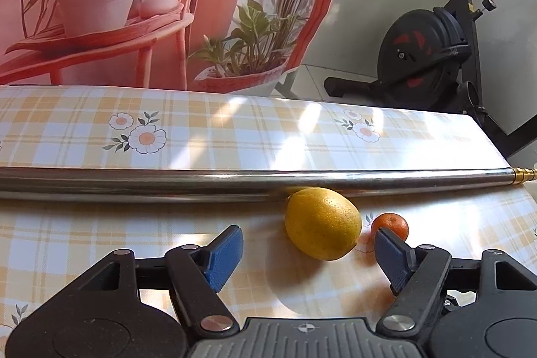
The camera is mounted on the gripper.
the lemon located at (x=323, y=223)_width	2.3 inches
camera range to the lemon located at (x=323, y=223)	8.8 inches
